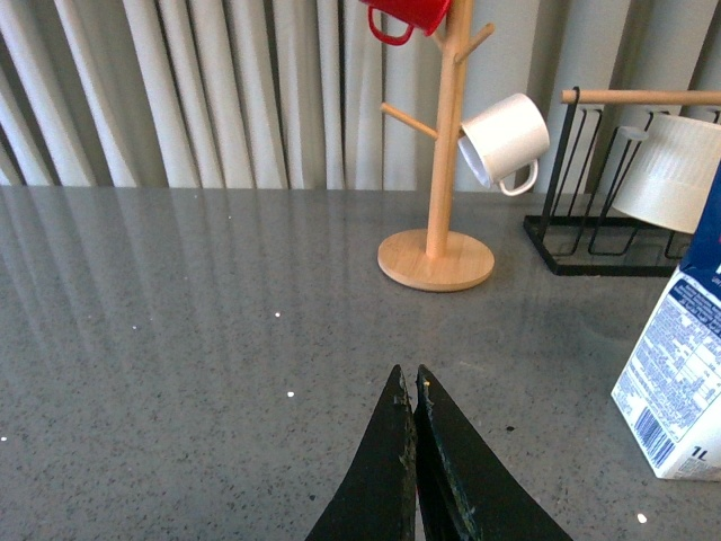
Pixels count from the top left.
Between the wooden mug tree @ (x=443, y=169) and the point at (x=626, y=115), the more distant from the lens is the point at (x=626, y=115).
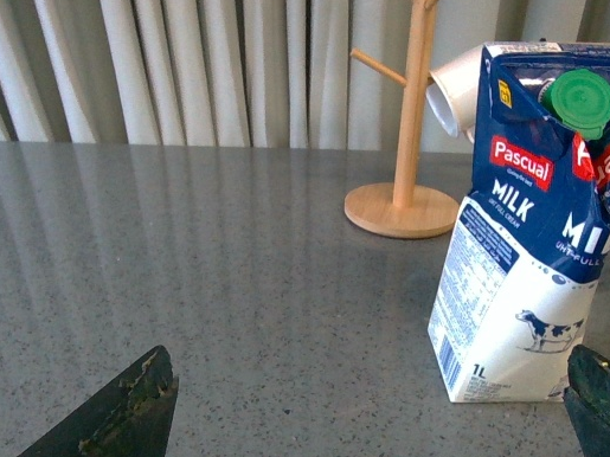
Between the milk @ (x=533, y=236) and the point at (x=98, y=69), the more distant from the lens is the point at (x=98, y=69).
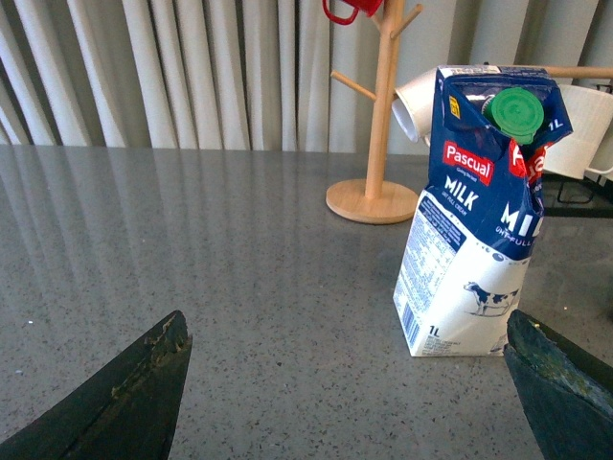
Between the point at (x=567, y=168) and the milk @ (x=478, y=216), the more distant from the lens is the point at (x=567, y=168).
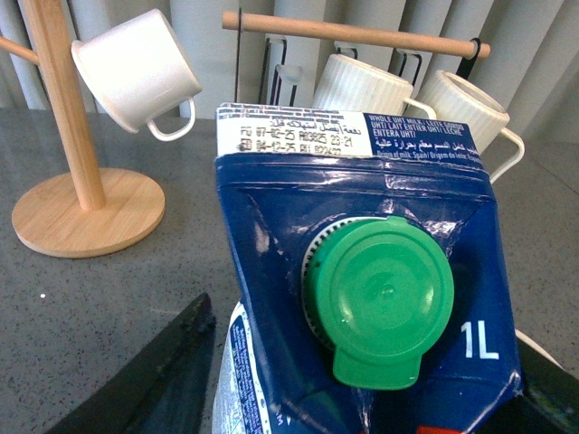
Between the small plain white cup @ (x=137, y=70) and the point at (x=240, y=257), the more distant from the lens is the small plain white cup @ (x=137, y=70).
